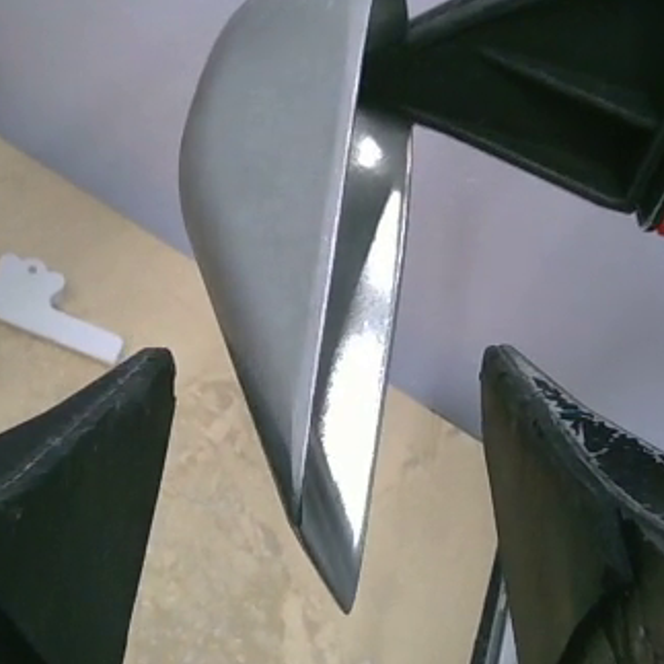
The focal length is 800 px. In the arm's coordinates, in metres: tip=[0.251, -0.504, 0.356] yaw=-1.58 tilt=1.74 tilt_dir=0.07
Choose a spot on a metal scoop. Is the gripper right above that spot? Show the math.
Metal scoop: pixel (292, 177)
Where the gripper would land: (321, 372)
Error right in the image ≈ -0.020 m
Error up in the image ≈ 0.002 m
Image right, in the arm's axes = (cos(yaw), sin(yaw)) = (cos(-1.58), sin(-1.58)) = (-0.009, -1.000)
Image up, in the arm's axes = (-sin(yaw), cos(yaw)) = (1.000, -0.009)
Move = error right · image right + error up · image up = -0.020 · (-0.009, -1.000) + 0.002 · (1.000, -0.009) = (0.002, 0.020) m
Target = tip + move = (0.251, -0.504) + (0.002, 0.020) = (0.253, -0.484) m
Distance to move = √(0.002² + 0.020²) = 0.02010 m
Lined up (within 0.02 m)? 0.02010 ≥ 0.02, so no
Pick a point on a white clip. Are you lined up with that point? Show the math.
White clip: pixel (19, 297)
Where the gripper would land: (321, 372)
Error right in the image ≈ -0.100 m
Error up in the image ≈ 0.288 m
Image right, in the arm's axes = (cos(yaw), sin(yaw)) = (cos(-1.58), sin(-1.58)) = (-0.009, -1.000)
Image up, in the arm's axes = (-sin(yaw), cos(yaw)) = (1.000, -0.009)
Move = error right · image right + error up · image up = -0.100 · (-0.009, -1.000) + 0.288 · (1.000, -0.009) = (0.289, 0.097) m
Target = tip + move = (0.251, -0.504) + (0.289, 0.097) = (0.540, -0.407) m
Distance to move = √(0.289² + 0.097²) = 0.305 m
Lined up (within 0.02 m)? 0.305 ≥ 0.02, so no
